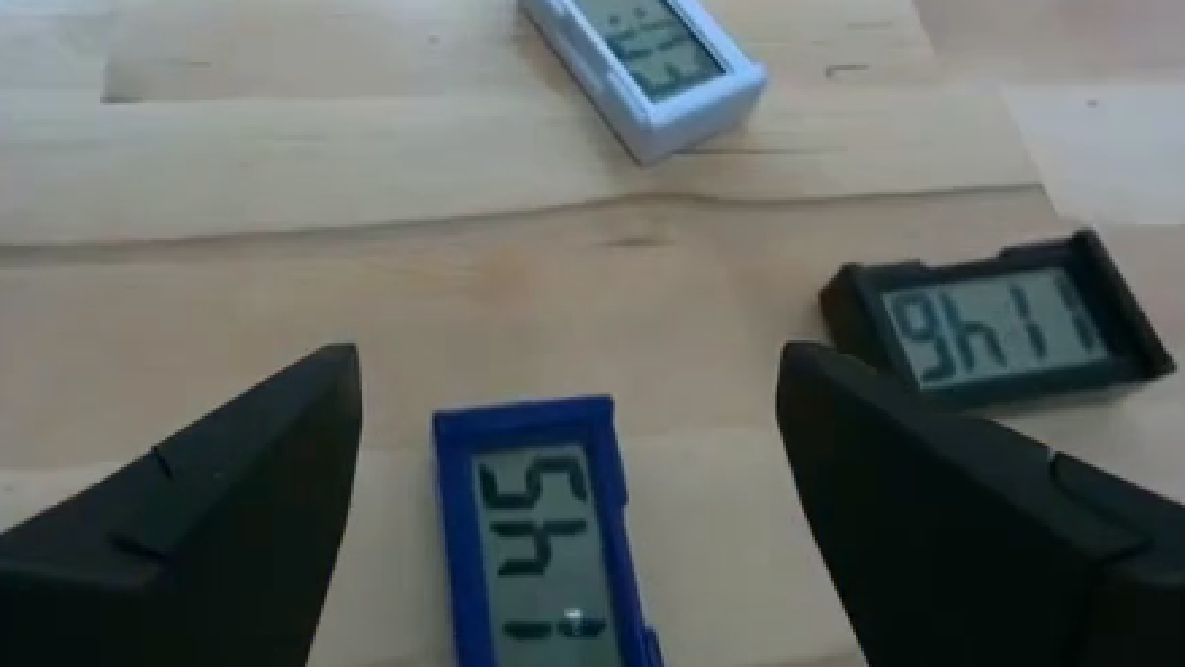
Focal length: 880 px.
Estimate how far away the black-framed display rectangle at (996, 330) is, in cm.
18.9
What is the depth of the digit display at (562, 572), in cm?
15.5
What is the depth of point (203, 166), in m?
0.201
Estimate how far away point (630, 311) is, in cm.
19.1
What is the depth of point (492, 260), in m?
0.194
